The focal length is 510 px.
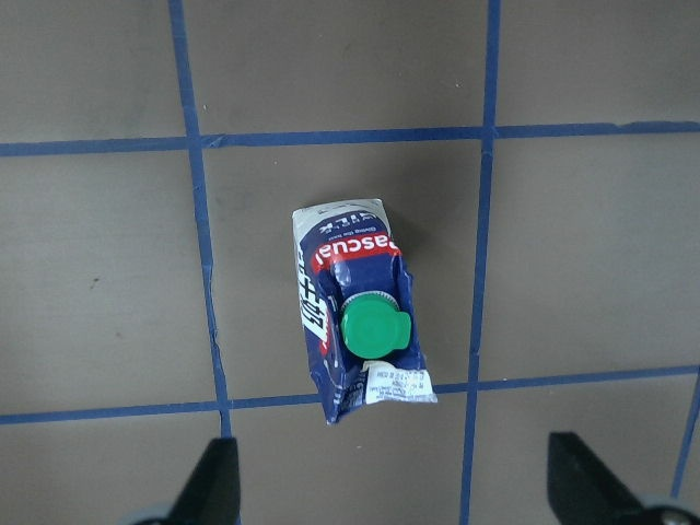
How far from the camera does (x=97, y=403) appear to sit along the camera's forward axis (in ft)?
1.518

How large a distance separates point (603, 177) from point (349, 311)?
30.3cm

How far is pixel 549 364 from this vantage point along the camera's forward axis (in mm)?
493

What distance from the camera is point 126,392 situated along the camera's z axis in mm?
462

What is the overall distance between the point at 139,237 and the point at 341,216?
0.203 m

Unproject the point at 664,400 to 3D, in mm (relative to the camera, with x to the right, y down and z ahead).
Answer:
(318, 147, 521)

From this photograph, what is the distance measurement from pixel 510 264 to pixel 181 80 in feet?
1.031

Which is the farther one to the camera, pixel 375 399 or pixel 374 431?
pixel 374 431

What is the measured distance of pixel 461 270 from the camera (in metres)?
0.454

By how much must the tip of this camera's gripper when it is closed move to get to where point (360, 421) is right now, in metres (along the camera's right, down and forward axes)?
(-0.007, 0.099, 0.336)

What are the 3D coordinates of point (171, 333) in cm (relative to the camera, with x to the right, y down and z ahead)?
(-16.4, 6.6, 44.8)

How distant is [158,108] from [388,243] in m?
0.234

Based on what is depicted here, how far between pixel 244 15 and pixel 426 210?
207 mm

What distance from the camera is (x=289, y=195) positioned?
0.419 metres

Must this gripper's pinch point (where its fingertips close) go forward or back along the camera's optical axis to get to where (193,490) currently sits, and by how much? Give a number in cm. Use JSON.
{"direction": "back", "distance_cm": 4.4}

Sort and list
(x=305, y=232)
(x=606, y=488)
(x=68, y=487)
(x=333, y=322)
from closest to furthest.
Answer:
(x=606, y=488) → (x=333, y=322) → (x=305, y=232) → (x=68, y=487)

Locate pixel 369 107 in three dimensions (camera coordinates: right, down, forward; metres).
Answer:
(0.010, -0.120, 0.402)

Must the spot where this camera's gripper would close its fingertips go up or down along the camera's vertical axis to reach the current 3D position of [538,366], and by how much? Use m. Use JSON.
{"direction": "down", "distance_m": 0.045}

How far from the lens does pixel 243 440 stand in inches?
19.27

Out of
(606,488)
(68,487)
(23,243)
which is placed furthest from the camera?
(68,487)

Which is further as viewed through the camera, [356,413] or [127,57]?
[356,413]

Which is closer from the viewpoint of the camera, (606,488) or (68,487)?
(606,488)

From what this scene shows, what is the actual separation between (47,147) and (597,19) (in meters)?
0.442

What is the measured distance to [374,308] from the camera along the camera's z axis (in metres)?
0.251

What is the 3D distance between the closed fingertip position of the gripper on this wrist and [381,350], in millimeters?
96

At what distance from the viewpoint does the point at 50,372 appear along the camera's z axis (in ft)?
1.474

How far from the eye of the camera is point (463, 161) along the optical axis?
422 mm
